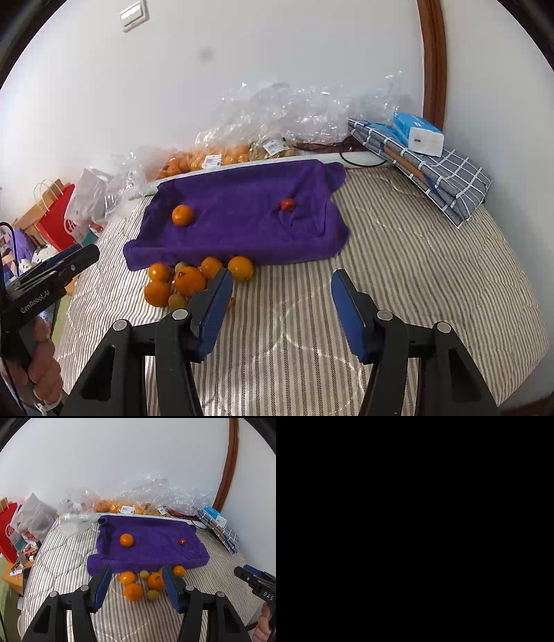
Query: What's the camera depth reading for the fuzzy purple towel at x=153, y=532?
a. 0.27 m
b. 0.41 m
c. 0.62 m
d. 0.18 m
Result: b.
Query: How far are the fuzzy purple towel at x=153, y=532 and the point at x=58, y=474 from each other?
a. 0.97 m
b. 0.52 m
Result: b.
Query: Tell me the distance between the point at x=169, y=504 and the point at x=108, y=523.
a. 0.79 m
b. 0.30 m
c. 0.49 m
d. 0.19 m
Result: b.
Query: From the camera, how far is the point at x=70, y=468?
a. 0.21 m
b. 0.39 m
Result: b.
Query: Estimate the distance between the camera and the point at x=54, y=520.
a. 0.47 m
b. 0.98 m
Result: a.
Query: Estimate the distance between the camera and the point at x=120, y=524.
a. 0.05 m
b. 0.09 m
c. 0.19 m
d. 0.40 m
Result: d.
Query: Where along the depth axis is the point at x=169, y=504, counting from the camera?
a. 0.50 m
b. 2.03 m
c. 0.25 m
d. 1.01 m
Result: a.
